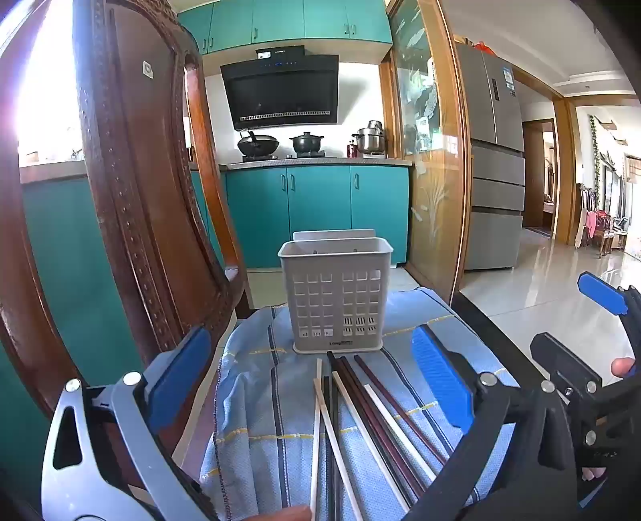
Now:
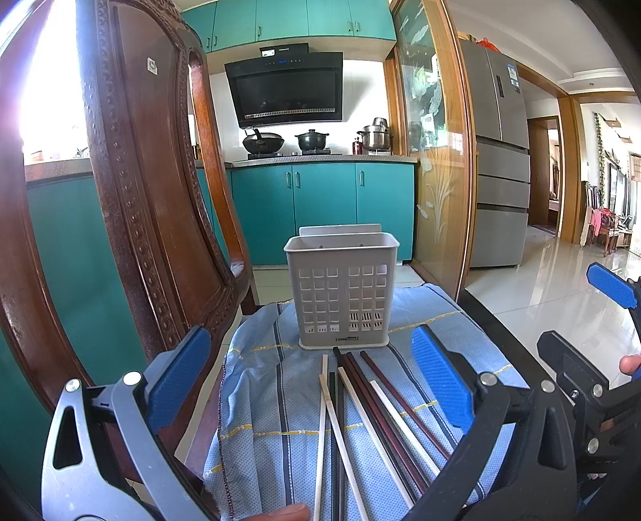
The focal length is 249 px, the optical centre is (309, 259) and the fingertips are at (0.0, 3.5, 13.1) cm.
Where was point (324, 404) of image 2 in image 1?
[319, 408]
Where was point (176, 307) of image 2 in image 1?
[171, 313]
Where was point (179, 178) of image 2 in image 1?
[174, 184]
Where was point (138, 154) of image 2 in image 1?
[133, 160]
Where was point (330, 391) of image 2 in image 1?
[324, 395]
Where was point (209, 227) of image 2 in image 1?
[203, 232]
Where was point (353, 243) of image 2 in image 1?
[347, 248]
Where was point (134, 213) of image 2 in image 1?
[129, 219]
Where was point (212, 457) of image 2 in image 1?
[208, 461]
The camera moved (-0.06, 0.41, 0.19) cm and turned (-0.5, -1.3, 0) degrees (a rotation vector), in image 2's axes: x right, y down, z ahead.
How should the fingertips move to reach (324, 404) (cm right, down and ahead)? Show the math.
In image 1: (319, 408)
Lens distortion: too large to triangulate
Depth by eye ~ 25.4 cm
Right of the camera ~ 1.8 cm
Down from the camera ~ 17.0 cm
From the fingertips = (right, down, depth) - fingertips = (1.8, 17.0, 25.4) - (0.0, 3.5, 13.1) = (1.8, 13.5, 12.3) cm
Is that point where the fingertips would close? no
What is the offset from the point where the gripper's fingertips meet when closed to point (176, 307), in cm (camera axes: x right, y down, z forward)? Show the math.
In image 1: (171, 313)
Lens distortion: too large to triangulate
Depth by eye ~ 22.0 cm
Right of the camera ~ -13.4 cm
Down from the camera ~ 4.8 cm
From the fingertips = (right, down, depth) - fingertips = (-13.4, 4.8, 22.0) - (0.0, 3.5, 13.1) = (-13.4, 1.3, 8.9) cm
Is that point where the fingertips would close? no
